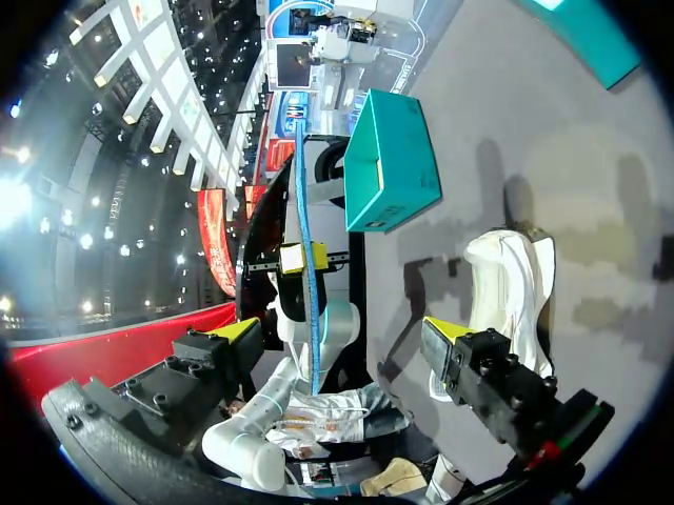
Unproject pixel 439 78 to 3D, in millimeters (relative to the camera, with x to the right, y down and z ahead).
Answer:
(229, -386, 381)

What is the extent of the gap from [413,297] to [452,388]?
0.524m

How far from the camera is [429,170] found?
0.448 m

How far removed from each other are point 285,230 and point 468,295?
8.246 ft

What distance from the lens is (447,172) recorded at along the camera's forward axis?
1.375 feet

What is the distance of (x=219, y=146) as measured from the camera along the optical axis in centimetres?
597.3

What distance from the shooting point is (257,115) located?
6.548m

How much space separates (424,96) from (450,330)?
58.5cm

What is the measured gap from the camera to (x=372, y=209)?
52.9 centimetres

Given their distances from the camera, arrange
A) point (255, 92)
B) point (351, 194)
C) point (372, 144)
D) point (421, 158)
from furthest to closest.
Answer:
point (255, 92), point (351, 194), point (372, 144), point (421, 158)

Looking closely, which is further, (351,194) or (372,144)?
(351,194)

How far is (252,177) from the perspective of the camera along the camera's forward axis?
6379mm

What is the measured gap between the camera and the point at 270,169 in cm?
619.4

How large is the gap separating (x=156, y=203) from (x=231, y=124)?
3.692 m

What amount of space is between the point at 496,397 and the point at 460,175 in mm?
417

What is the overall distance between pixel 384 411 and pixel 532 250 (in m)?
1.418

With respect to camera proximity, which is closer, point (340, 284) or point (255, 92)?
point (340, 284)

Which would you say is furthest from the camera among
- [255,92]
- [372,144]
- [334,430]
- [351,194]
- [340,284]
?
[255,92]

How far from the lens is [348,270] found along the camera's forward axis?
2.747 meters

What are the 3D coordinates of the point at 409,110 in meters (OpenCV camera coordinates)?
(0.169, -0.332, 0.475)

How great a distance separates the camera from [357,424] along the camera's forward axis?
104.9 centimetres

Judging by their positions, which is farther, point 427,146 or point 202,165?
point 202,165

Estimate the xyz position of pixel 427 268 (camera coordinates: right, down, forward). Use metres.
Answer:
(0.205, 0.063, 0.508)
